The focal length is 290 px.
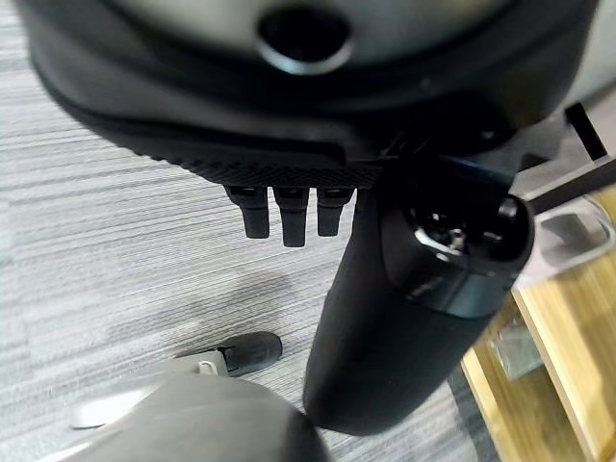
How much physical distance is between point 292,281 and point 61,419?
0.407 m

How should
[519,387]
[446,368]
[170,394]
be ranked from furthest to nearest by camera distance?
[519,387] > [170,394] > [446,368]

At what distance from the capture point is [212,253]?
0.543 metres

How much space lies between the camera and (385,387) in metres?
0.071

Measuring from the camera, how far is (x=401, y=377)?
68mm

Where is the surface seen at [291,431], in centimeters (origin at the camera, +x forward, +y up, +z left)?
(11.0, -7.1, 1.1)

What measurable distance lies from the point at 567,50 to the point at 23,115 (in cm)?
78.9

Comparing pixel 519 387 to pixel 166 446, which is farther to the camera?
pixel 519 387

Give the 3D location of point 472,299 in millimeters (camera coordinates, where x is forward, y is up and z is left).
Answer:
(55, -11, -29)

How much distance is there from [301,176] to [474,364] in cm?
57.3

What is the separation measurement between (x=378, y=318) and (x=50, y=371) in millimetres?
601

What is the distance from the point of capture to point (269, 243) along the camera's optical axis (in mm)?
574

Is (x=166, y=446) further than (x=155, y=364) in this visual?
No

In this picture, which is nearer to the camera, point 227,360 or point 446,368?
point 446,368

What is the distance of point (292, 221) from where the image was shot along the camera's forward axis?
0.511ft

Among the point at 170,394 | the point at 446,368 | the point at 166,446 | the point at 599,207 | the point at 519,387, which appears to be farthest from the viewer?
the point at 519,387

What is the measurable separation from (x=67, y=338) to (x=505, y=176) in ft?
2.017

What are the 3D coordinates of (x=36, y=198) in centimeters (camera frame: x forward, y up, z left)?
(49.6, 7.6, 49.1)

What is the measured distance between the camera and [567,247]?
0.392 m

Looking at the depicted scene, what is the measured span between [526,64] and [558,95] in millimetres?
12

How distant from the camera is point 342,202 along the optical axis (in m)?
0.124

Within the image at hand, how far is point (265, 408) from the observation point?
12.8 centimetres

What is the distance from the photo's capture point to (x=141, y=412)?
0.150m
